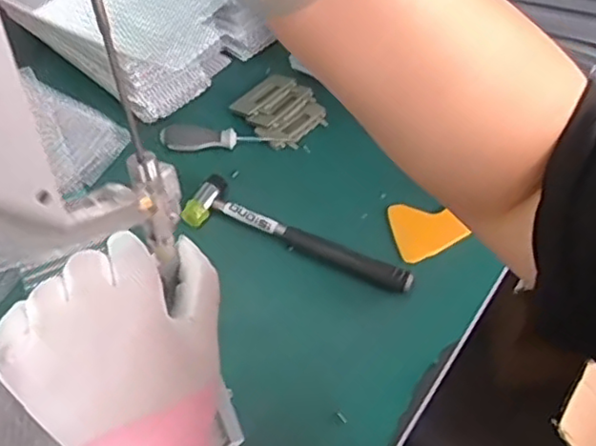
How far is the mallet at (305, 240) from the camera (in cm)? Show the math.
Opposite edges: (185, 203), (414, 278)
Real span ≈ 24.5 cm
Apparent span = √((414 − 185)² + (278 − 203)²) = 241 px
Focal length ≈ 640 px
Depth = focal length × real span ÷ apparent span = 640 × 24.5 ÷ 241 = 65.1 cm
